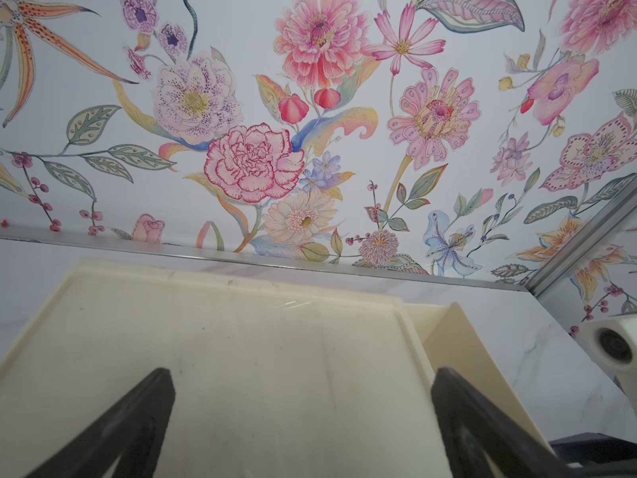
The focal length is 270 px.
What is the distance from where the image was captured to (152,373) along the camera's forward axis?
86mm

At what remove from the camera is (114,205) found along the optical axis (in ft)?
1.383

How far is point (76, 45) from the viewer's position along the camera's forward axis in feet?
0.985

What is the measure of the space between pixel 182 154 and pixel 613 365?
0.494m

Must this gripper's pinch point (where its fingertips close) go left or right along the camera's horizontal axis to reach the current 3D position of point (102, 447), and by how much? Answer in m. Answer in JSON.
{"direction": "left", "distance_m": 0.046}

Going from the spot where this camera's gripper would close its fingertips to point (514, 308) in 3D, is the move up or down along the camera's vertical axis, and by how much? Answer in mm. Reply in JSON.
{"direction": "down", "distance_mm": 94}

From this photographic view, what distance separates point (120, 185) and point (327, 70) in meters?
0.357

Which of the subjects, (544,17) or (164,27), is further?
(544,17)

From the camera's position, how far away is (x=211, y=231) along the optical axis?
48.3cm

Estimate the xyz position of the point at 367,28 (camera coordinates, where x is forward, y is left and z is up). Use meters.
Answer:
(0.351, -0.064, 0.260)

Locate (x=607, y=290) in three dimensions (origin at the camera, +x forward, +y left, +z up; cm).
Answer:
(62.0, -62.8, -10.4)

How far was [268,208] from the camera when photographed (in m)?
0.481

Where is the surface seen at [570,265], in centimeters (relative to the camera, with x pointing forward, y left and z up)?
(67.3, -60.0, -5.9)

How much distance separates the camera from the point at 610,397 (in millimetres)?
506

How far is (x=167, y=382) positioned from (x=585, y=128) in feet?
2.303

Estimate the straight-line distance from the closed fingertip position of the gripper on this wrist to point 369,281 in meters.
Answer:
0.460

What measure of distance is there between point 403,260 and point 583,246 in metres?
0.415

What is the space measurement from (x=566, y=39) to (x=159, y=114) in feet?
1.952

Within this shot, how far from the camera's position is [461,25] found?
0.370 meters

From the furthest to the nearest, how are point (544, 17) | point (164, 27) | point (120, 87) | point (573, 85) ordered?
point (573, 85) > point (544, 17) > point (120, 87) > point (164, 27)

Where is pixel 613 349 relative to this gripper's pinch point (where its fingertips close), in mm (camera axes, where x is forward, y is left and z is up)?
(88, -194, -18)

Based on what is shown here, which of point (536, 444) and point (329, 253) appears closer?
point (536, 444)

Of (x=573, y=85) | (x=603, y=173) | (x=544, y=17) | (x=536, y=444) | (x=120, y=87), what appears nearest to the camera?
(x=536, y=444)

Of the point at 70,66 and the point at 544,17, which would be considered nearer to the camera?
the point at 70,66

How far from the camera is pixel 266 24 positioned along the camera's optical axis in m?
0.327

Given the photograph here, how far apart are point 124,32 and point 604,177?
2.808 ft

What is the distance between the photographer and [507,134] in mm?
484
